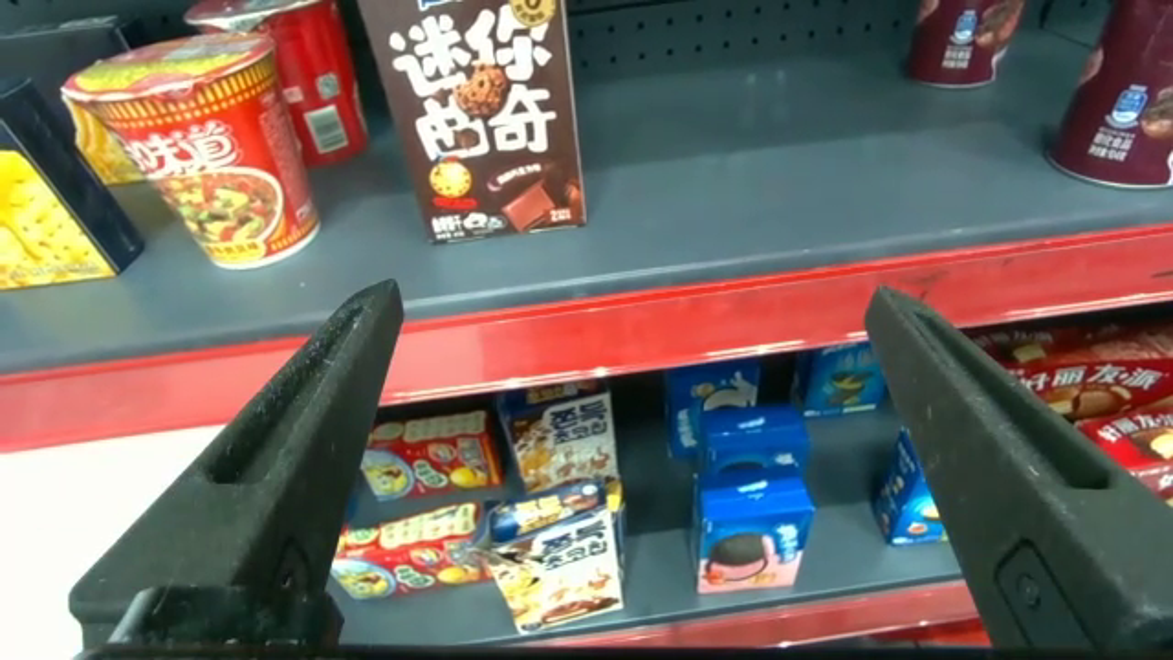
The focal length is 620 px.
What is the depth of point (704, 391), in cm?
64.4
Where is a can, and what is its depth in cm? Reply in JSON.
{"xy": [186, 98], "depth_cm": 27.7}
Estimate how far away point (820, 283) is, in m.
0.31
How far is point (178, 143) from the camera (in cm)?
29.0
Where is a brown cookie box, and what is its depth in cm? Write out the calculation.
Position in the image: (470, 54)
Opposite edges: (397, 121), (572, 104)
Apparent size = √((572 - 397)² + (121 - 104)²) = 176 px
Real size ≈ 8.6 cm
Distance from the camera = focal length · real size / apparent size = 620 · 8.6 / 176 = 30.3 cm
